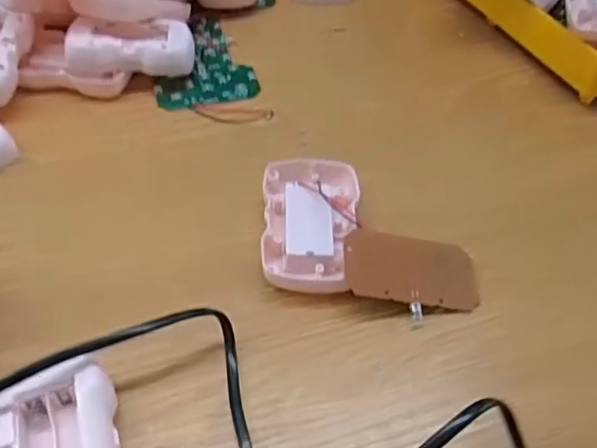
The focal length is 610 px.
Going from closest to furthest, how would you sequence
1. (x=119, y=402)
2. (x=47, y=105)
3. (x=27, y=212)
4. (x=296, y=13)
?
(x=119, y=402), (x=27, y=212), (x=47, y=105), (x=296, y=13)

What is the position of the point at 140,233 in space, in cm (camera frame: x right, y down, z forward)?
(-9.2, 0.6, 35.3)

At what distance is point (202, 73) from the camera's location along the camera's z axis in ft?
1.450

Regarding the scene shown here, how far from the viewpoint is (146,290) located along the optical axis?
328 mm

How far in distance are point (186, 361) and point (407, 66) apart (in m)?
0.310

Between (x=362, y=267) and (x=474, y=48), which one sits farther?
(x=474, y=48)

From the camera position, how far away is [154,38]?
0.432 metres

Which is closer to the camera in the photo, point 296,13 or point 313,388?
point 313,388

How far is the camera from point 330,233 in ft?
1.085

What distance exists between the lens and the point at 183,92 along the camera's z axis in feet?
1.406

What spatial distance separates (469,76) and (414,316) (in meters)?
0.246

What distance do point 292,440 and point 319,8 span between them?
1.254ft

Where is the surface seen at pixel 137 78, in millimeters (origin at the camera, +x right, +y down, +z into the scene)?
(-116, -105, 437)

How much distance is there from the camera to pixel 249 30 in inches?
19.37

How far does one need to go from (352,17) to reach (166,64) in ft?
0.599

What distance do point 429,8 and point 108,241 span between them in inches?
13.73

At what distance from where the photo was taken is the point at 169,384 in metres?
0.278

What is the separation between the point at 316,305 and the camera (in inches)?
12.44

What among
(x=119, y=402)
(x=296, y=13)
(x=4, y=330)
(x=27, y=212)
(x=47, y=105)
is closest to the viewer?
(x=119, y=402)

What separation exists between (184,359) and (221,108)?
0.196 metres

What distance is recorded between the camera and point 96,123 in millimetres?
406

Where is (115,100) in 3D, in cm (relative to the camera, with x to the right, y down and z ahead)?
(-12.8, -8.6, 42.4)

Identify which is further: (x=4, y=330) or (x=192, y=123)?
(x=192, y=123)
